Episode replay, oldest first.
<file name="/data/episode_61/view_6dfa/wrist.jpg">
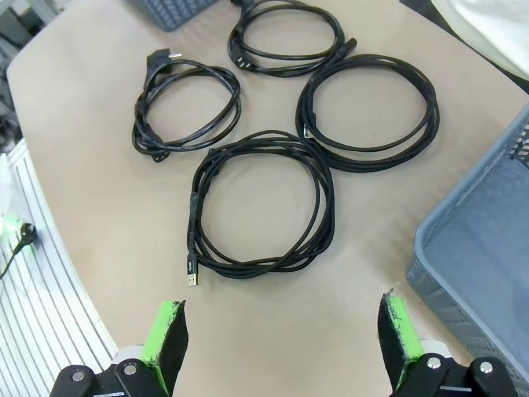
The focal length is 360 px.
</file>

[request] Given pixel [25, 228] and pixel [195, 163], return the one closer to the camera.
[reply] Pixel [195, 163].
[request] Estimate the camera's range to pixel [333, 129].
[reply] Approx. 41.5cm.
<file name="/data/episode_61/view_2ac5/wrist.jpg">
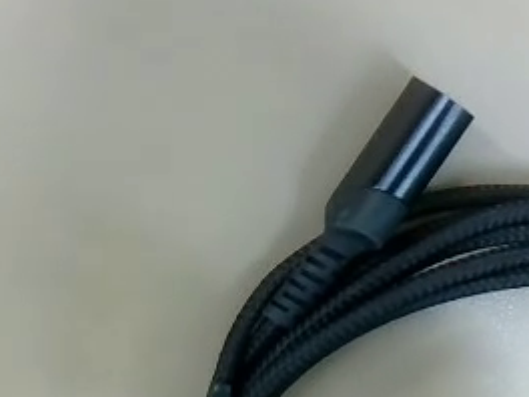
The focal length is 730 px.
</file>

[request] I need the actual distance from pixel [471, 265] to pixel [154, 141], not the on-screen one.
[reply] Approx. 6.8cm.
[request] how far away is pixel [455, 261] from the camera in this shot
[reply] Approx. 14.0cm.
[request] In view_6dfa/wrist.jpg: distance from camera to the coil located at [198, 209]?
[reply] Approx. 40.1cm.
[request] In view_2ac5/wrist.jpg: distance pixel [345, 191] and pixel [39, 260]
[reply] Approx. 6.7cm.
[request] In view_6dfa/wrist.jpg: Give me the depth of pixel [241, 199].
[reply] Approx. 41.0cm.
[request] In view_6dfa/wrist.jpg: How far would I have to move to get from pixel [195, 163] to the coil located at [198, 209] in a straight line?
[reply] Approx. 7.0cm.
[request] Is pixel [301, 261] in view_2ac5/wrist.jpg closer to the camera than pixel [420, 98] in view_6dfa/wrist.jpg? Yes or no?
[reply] Yes.
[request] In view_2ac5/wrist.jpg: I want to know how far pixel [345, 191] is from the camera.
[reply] Approx. 13.5cm.
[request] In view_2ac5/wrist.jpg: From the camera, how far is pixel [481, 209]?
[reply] Approx. 13.9cm.
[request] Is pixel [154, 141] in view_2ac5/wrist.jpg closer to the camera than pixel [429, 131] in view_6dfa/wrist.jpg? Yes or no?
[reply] Yes.
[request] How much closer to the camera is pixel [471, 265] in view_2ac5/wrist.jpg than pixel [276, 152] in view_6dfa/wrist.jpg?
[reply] 27.1cm.
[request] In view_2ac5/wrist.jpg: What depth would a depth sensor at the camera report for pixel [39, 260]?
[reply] Approx. 15.0cm.
